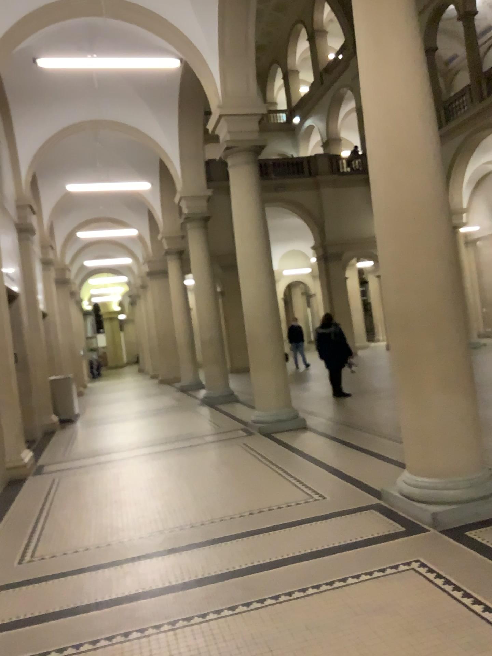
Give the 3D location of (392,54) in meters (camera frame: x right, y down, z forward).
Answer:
(1.06, -1.92, 3.93)

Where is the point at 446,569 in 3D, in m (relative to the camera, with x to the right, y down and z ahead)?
(1.11, 1.37, 3.02)

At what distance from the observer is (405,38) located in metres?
3.95

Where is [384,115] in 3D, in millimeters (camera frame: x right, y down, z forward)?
(1000, -1473, 3926)

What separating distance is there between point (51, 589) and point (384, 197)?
11.2 feet

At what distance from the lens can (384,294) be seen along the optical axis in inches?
155

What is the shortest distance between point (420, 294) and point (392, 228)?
0.52m

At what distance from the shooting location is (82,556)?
383 cm

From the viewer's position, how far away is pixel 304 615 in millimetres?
2744

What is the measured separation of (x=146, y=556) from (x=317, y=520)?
1.24 meters

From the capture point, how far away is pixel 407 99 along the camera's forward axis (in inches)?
153

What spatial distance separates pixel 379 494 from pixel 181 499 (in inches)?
67.6

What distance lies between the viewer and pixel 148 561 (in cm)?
361

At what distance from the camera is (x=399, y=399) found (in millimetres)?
3963

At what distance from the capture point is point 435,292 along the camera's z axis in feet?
12.7

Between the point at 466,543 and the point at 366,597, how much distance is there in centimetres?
85

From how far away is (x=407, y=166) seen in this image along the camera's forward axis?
3.87 m

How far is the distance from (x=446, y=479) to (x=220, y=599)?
181 cm
